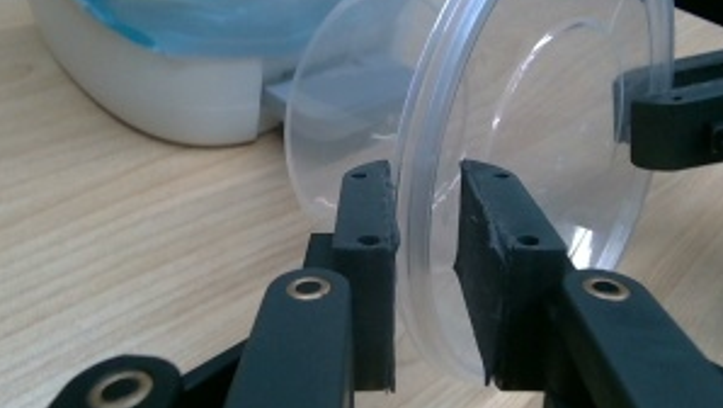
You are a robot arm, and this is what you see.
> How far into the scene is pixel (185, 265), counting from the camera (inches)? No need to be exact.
7
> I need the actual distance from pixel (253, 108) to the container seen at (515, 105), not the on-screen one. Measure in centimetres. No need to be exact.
11
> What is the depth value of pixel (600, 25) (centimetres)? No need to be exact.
15
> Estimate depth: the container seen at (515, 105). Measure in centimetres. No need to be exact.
16
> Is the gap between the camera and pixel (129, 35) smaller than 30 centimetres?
yep
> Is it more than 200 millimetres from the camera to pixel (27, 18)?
yep
